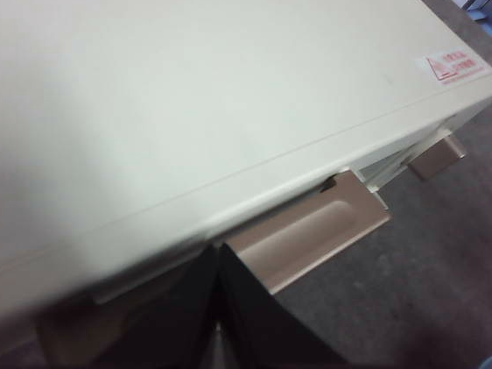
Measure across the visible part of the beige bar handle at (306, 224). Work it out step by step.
Actual size ≈ 2.3 cm
Opposite edges: (294, 205), (328, 258)
Apparent size = sqrt((328 - 294)^2 + (258 - 205)^2) = 63 px
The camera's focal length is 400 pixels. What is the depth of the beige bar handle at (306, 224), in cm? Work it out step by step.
Distance = focal length * actual size / apparent size = 400 * 2.3 / 63 = 14.6 cm
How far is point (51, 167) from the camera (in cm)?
12.4
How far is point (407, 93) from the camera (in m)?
0.204
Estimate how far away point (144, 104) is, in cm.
14.7
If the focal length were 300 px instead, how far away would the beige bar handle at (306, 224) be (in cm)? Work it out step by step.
Distance = focal length * actual size / apparent size = 300 * 2.3 / 63 = 11.0 cm
